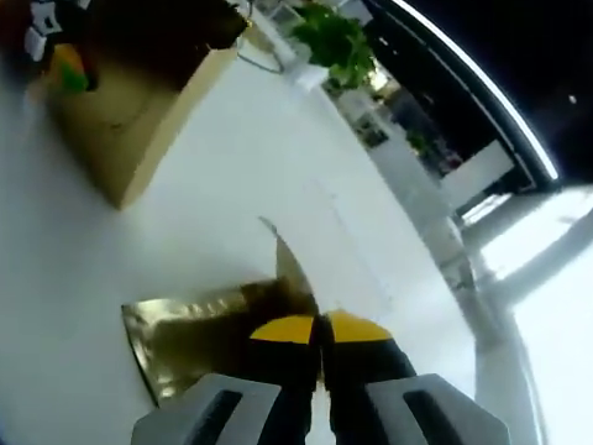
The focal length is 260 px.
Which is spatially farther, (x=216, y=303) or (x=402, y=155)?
(x=402, y=155)

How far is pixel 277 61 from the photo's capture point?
0.827 meters

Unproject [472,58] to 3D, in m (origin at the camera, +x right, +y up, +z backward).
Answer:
(2.602, 2.387, -2.668)

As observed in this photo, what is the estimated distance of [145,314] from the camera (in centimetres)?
15.5

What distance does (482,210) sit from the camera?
4.515 metres

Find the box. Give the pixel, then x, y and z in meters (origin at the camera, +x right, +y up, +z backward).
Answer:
[143, 72], at (-0.091, 0.083, -0.115)

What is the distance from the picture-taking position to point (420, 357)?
416mm

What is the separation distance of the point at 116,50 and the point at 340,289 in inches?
14.41

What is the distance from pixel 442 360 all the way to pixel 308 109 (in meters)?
0.798

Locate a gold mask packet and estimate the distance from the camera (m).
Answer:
[225, 315], 0.206 m

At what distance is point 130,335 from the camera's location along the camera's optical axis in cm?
14.0

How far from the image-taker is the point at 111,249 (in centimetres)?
16.1

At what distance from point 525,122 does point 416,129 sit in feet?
8.269

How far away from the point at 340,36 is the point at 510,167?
5.398 meters

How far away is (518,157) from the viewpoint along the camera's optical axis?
3606 millimetres

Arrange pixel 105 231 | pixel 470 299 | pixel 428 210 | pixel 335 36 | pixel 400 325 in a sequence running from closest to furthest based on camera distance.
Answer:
pixel 105 231, pixel 400 325, pixel 335 36, pixel 428 210, pixel 470 299

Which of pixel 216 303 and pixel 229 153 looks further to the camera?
pixel 229 153

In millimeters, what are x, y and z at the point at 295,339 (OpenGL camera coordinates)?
(-1, -43, -89)

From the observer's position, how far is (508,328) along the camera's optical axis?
1.307 metres
